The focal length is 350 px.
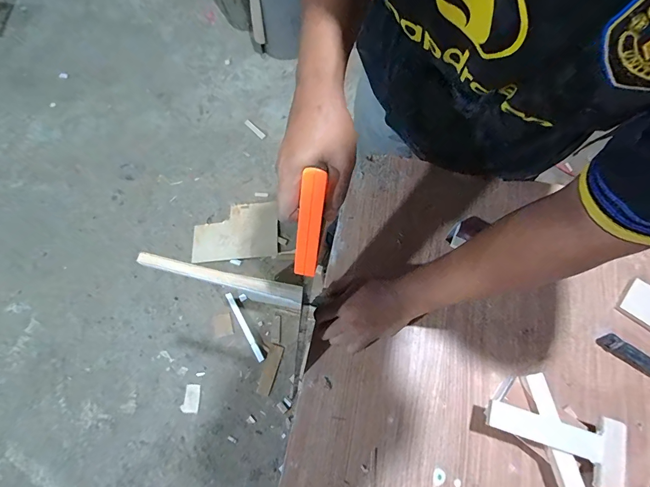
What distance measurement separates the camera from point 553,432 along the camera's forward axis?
1.369 feet

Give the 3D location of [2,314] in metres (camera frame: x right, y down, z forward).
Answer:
(-1.175, 0.259, 1.256)

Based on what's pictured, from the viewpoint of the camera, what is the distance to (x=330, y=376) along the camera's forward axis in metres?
0.50

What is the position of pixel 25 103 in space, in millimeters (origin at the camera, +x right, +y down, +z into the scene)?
(-1298, -605, 1494)

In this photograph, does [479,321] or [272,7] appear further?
[272,7]

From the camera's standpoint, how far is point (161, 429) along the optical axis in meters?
1.14

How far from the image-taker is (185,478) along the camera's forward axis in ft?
3.56

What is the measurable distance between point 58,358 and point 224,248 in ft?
2.22

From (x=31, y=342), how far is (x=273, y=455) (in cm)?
94.6

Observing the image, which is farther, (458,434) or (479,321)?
(479,321)

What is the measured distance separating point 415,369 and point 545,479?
20.7 cm

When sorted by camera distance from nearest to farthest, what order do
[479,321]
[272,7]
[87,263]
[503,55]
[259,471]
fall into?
[503,55], [479,321], [259,471], [87,263], [272,7]

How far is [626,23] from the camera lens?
181 mm

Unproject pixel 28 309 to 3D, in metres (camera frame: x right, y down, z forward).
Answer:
(-1.091, 0.241, 1.267)

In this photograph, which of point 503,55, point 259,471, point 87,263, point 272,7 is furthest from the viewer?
point 272,7

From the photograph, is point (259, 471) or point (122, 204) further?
point (122, 204)

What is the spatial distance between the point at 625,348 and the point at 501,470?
23.9cm

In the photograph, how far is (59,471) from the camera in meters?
1.08

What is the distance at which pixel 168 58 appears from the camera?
1637 millimetres

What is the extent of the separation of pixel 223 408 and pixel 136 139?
1.15 meters

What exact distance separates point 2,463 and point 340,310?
1.35 meters

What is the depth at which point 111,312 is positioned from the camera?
4.080ft

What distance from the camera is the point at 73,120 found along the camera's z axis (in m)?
1.47
